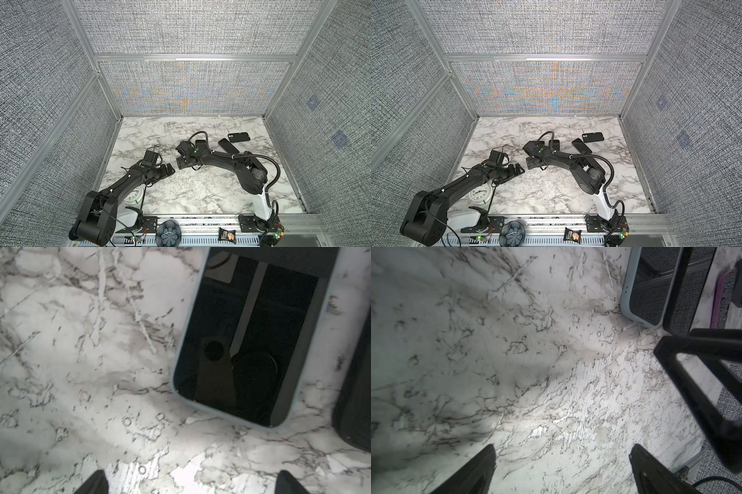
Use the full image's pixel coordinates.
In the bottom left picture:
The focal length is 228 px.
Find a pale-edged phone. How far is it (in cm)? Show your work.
Position in the image: (260, 300)
Opposite edges: (205, 264), (323, 300)
Apparent span = √((323 - 205)² + (300 - 264)²) = 123 px
Physical span ≈ 7.0 cm
Depth = focal length × physical span / apparent span = 228 × 7.0 / 123 = 13.0 cm
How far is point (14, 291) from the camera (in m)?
0.156
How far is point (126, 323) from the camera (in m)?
0.149
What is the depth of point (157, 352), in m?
0.147
